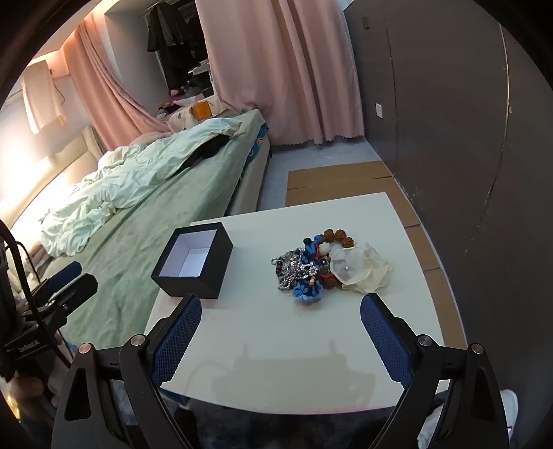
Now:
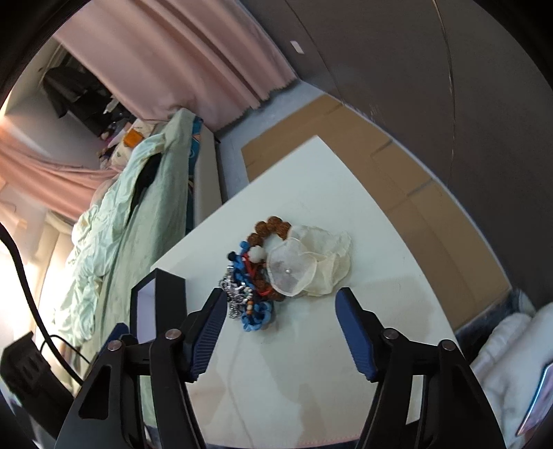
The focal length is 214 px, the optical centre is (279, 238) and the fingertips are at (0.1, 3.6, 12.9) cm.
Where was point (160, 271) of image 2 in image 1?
[221, 227]
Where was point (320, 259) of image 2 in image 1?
[375, 267]
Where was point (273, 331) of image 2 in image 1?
[315, 308]
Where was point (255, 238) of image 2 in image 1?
[323, 239]
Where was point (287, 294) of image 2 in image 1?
[343, 282]
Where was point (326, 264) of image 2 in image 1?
[379, 271]
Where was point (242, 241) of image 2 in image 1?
[316, 236]
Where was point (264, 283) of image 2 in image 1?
[325, 270]
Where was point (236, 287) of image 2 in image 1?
[302, 264]
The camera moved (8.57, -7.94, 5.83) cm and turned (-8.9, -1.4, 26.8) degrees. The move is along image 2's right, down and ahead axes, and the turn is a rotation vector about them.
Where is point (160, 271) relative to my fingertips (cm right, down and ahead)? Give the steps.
In image 1: (221, 227)
Lens distortion: too large to triangulate
Estimated depth ≈ 29.4 cm
Right of the camera ≈ -18.7 cm
Down from the camera ≈ 5.3 cm
From the fingertips = (right, down, depth) - fingertips = (-18.7, 5.3, 29.4) - (0.1, 3.6, 12.9) = (-18.8, 1.7, 16.5) cm
Is that point where the fingertips would close? no
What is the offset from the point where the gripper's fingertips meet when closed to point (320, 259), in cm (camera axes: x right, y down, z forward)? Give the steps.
In image 1: (375, 267)
Lens distortion: small
Corrected for the turn = (375, 267) rotated by (8.9, 1.4, -26.8) degrees = (377, 187)
Parallax in y = 187 - 259 = -72 px
Pixels from centre = 187 - 238 = -51 px
Depth = (focal length * move down - pixels from centre * move ahead) / parallax = (214 * (-7.94) - (-51) * 5.83) / (-72) = (-1699.16 - (-297.33)) / (-72) = -1401.83 / (-72) = 19.5 cm
Right of the camera = (x - centre x) * depth / focal length = (320 - 279) * 19.5 / 214 = 3.7 cm
Down from the camera = (y - centre y) * depth / focal length = (259 - 238) * 19.5 / 214 = 1.9 cm
From the fingertips = (right, down, depth) - fingertips = (3.7, 1.9, 19.5) - (0.1, 3.6, 12.9) = (3.6, -1.7, 6.6) cm
Is that point where the fingertips would close? no
